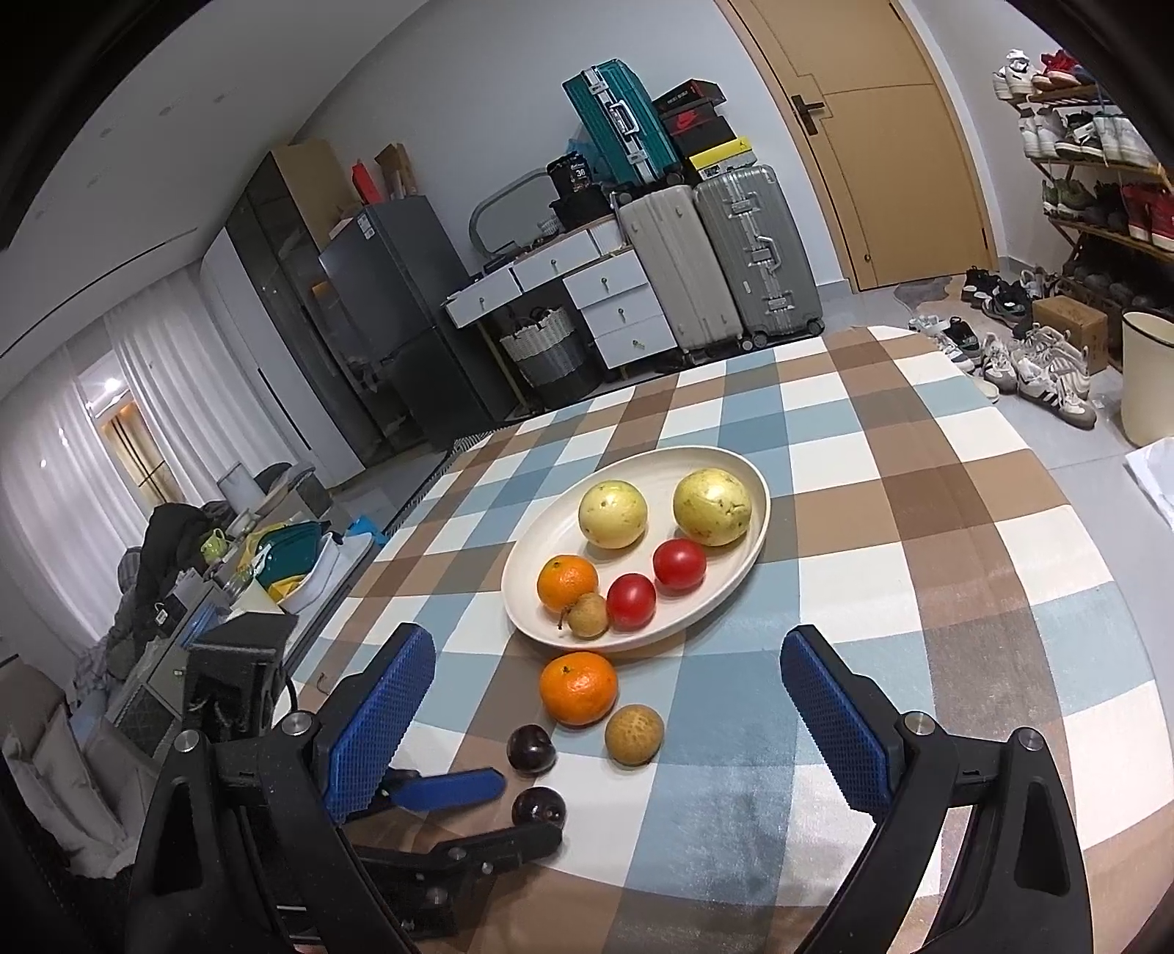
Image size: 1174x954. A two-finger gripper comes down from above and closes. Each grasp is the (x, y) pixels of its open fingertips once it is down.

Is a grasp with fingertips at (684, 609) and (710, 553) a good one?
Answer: Yes

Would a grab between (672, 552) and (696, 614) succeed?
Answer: Yes

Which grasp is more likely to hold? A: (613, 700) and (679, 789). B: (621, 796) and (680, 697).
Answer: B

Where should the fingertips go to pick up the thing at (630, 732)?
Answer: [[602, 775], [681, 709]]

